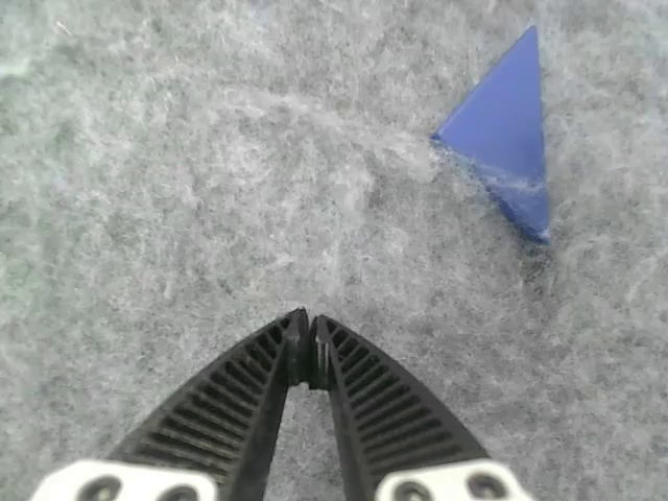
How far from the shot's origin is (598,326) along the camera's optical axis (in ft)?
0.479

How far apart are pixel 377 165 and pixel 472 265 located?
41 mm

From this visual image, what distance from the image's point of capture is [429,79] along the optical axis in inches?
5.68

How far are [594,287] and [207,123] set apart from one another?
4.96 inches

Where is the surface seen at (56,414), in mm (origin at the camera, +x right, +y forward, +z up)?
(-71, 124, -44)

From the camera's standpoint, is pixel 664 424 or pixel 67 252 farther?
pixel 664 424

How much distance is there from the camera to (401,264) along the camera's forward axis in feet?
0.455

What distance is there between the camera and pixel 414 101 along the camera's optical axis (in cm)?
14.3

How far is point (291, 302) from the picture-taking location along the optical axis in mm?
133

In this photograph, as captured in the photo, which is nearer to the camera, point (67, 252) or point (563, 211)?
point (67, 252)

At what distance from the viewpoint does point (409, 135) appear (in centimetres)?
14.2

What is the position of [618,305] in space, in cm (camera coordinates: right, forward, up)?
(8.9, 14.7, -1.9)

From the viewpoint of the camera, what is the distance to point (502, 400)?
0.457ft

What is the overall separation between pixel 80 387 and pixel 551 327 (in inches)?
5.28

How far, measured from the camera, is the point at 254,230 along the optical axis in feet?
0.435

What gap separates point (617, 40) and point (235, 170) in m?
0.131

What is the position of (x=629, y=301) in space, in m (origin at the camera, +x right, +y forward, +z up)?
(0.093, 0.148, -0.017)

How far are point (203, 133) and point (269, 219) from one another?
0.031 metres

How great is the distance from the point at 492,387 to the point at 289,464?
6.2 centimetres

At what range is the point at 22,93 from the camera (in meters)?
0.128
